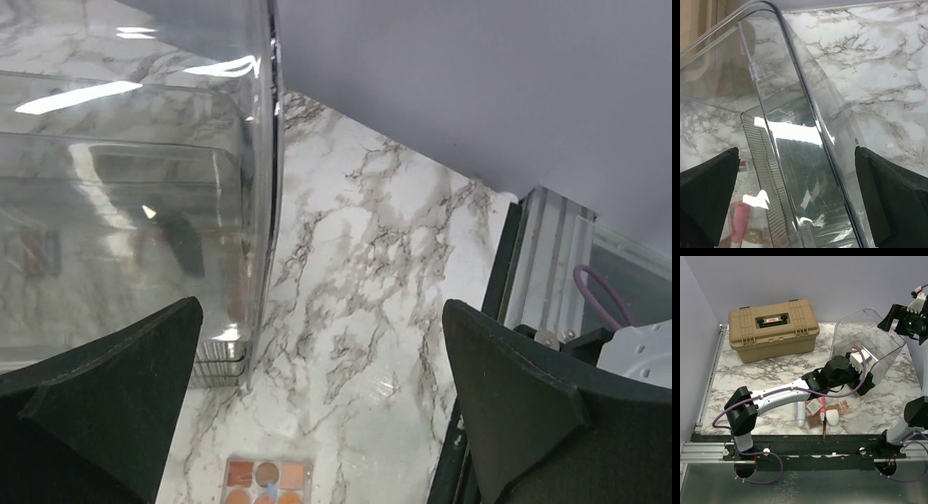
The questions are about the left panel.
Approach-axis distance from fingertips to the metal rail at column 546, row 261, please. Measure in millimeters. 236
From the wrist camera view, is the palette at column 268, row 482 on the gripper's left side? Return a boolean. True
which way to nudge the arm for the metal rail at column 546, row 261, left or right right
